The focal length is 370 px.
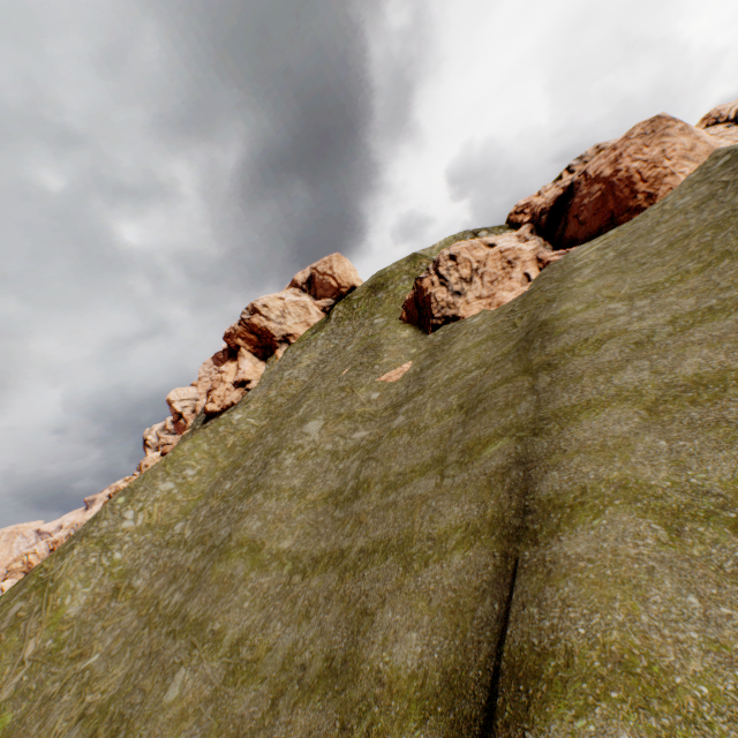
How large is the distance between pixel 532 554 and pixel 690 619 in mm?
2506

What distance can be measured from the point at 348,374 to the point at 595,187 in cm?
2168

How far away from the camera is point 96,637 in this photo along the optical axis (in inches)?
740

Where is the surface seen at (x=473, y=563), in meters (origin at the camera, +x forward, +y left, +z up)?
(7.98, -2.26, -4.20)

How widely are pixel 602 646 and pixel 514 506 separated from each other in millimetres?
3751

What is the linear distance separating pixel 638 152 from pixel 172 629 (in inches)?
1349

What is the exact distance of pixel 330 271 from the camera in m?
64.2

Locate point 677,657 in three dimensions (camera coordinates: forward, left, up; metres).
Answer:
(4.25, -3.55, -3.33)

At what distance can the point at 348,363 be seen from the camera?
3419 cm

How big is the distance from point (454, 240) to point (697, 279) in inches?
1790

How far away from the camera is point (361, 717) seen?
6973 millimetres

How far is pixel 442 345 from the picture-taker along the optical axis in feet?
82.9

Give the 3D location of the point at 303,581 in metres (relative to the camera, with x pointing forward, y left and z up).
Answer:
(12.80, 2.26, -7.38)

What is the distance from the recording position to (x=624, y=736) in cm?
377

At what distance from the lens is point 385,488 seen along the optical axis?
14156 mm

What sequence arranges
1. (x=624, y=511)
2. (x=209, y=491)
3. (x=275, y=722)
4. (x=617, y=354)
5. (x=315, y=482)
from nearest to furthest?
(x=624, y=511) < (x=275, y=722) < (x=617, y=354) < (x=315, y=482) < (x=209, y=491)

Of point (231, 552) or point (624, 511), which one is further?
point (231, 552)

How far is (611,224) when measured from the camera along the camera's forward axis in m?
22.1

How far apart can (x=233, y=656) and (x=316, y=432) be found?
44.6 ft

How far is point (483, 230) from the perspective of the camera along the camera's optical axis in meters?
51.4

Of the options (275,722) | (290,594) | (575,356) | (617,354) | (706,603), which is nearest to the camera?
(706,603)

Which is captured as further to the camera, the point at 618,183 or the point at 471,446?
the point at 618,183

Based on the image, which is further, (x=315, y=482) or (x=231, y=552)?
(x=315, y=482)
